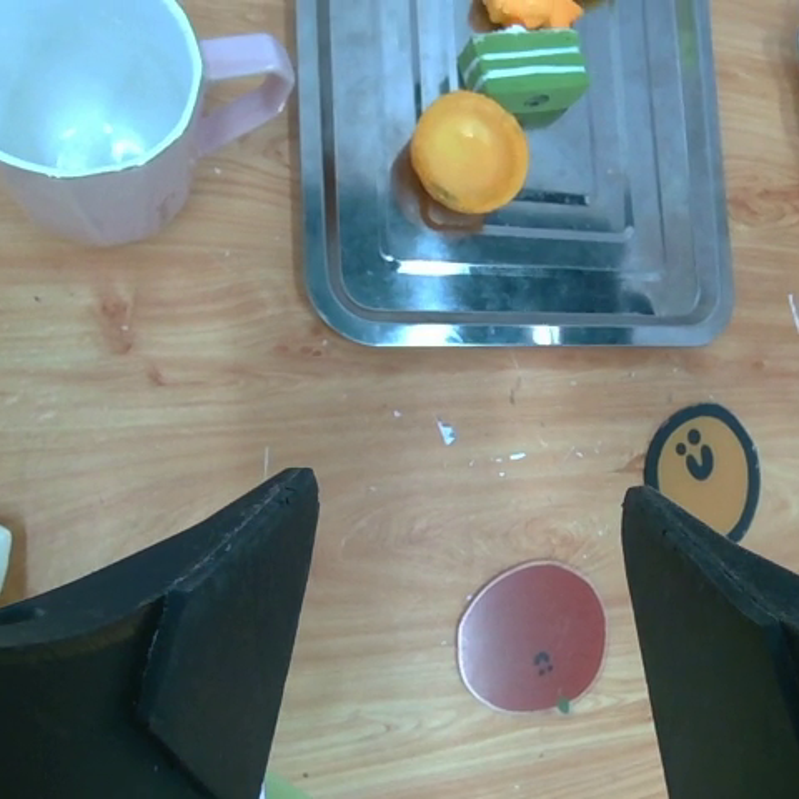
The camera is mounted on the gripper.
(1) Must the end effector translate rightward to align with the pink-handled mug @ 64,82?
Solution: No
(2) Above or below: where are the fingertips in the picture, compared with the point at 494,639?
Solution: Above
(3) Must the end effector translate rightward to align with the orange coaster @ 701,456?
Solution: Yes
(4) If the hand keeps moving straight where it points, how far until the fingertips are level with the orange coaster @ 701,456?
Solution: Roughly 0.175 meters
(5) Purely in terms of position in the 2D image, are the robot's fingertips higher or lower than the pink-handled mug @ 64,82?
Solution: Lower
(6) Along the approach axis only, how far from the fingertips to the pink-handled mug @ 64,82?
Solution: Roughly 0.215 meters
